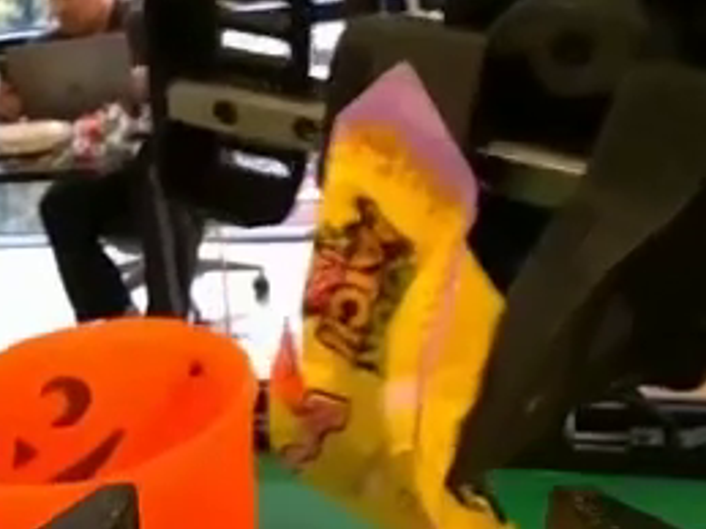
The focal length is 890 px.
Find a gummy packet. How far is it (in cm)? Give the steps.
Position in the image: (374, 383)
Opposite edges: (271, 410), (478, 374)
Size in pixels = √((478 − 271)² + (410 − 374)²) = 210 px
Physical size ≈ 2.8 cm
Distance from the camera = focal length × physical size ÷ size in pixels = 890 × 2.8 ÷ 210 = 11.9 cm
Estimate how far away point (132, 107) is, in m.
2.079
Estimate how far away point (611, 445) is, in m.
0.556
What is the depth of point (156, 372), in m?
0.526
